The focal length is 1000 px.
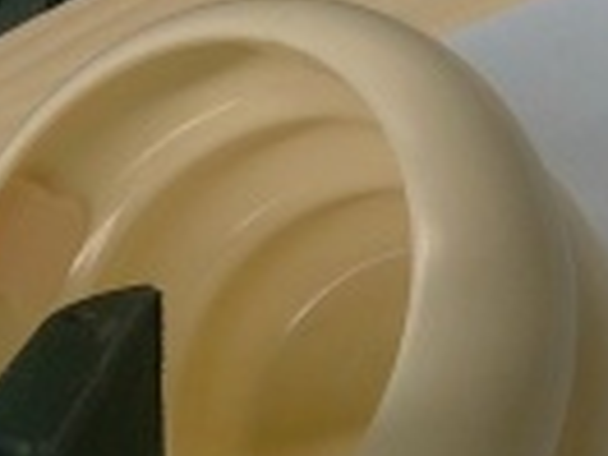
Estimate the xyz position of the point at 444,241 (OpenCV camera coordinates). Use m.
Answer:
(0.017, 0.002, 0.120)

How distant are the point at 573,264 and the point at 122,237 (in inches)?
3.53

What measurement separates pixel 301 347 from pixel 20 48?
208mm

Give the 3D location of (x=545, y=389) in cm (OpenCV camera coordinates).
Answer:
(3.0, 2.0, 12.3)

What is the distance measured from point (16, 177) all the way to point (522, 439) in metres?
0.093

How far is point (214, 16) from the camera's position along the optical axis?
154 millimetres

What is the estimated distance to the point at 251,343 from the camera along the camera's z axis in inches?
8.30

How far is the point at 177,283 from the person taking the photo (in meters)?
0.195

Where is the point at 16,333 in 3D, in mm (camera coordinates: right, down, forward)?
(-48, 18, 167)

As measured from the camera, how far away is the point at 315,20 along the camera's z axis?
0.146m

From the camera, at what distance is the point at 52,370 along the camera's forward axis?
0.274ft

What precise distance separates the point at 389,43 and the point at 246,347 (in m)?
0.093

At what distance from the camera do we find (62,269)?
177 mm

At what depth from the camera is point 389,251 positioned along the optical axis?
0.687ft

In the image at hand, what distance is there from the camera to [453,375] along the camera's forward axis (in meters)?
0.116

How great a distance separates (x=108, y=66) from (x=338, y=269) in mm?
72

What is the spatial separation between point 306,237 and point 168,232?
30 millimetres

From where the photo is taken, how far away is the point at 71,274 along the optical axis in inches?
7.03
